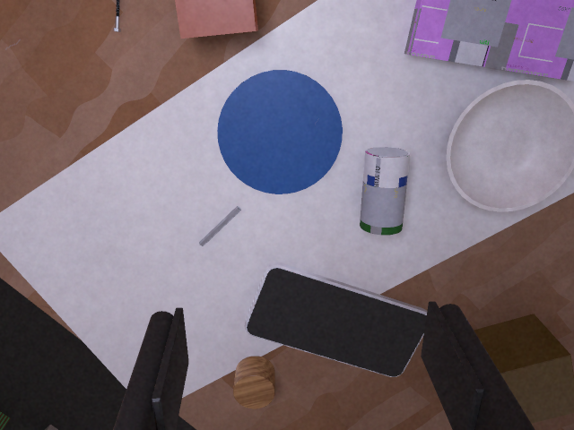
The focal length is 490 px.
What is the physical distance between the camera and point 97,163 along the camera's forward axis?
38.1cm

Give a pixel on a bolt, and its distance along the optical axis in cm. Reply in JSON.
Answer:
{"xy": [117, 18], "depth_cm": 34.1}

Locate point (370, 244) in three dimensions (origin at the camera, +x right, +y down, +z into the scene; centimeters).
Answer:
(7.0, 2.5, 41.2)

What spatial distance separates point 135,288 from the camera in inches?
16.61

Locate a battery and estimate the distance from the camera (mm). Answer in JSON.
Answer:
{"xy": [384, 190], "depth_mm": 361}

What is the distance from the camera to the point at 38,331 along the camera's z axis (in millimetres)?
1497

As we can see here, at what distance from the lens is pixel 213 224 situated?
15.84 inches

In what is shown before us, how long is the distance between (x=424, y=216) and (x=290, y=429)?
0.25 metres

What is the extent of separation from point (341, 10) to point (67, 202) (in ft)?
0.85

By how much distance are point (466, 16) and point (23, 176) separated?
35.0 cm

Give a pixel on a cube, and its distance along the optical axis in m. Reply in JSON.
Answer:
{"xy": [533, 366], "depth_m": 0.389}

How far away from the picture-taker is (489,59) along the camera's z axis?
13.68 inches

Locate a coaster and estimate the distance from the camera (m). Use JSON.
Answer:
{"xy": [280, 132], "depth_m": 0.372}

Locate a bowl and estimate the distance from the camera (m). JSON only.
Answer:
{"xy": [514, 145], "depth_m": 0.381}

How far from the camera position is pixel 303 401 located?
1.547 ft

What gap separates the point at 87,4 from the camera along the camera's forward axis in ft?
1.12

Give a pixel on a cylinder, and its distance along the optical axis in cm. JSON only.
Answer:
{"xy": [255, 382], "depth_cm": 42.7}

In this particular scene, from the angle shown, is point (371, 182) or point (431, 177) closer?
point (371, 182)

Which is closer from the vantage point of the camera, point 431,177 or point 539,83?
point 539,83

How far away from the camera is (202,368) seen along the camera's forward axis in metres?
0.45

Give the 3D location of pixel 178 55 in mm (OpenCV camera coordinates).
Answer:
(-79, -116, 355)

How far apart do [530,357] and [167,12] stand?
38.3 centimetres
